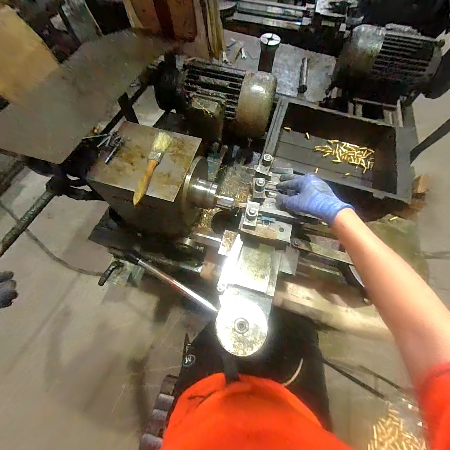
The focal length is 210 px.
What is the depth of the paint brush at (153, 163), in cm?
37.0
